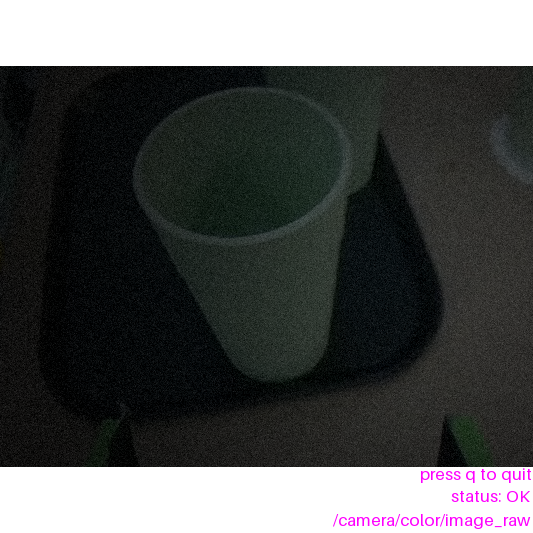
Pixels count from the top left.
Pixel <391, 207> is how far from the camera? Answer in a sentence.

That's 38.8 centimetres.

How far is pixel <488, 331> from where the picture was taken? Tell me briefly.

Estimated at 33.4 centimetres.

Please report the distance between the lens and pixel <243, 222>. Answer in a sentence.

The camera is 29.9 centimetres from pixel <243, 222>.

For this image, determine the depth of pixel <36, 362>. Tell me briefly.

Around 35.3 centimetres.

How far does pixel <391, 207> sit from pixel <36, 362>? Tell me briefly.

27.0 centimetres

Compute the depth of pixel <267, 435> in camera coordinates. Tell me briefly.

Looks like 31.3 centimetres.

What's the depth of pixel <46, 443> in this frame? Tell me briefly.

Depth: 32.1 centimetres.

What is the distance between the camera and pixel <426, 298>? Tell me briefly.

34.3 centimetres.

